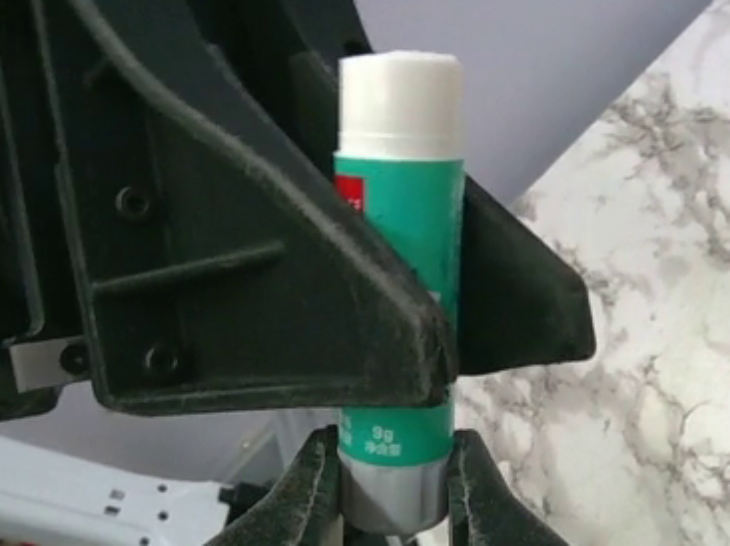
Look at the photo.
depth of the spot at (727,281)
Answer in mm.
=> 499
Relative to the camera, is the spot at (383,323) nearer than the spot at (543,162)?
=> Yes.
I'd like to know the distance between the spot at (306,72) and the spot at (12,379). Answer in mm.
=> 170
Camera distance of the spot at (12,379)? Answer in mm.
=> 269
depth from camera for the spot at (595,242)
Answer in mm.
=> 611
